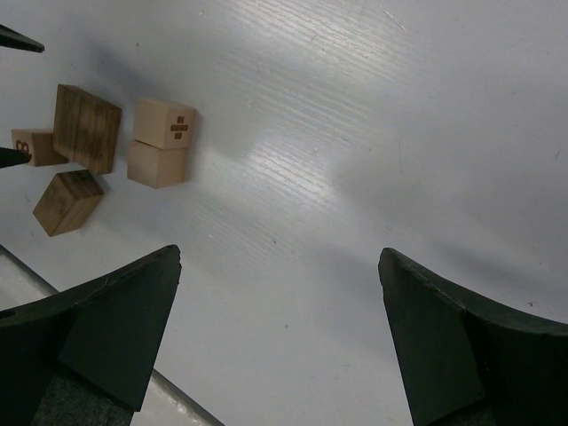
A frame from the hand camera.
| camera range to the spot at 36,107 | 33 cm. |
| the spot at 396,290 distance from the spot at 110,253 | 30 cm. |
| the spot at 110,253 depth (from camera) | 33 cm. |
| range to the spot at 553,317 | 20 cm. |
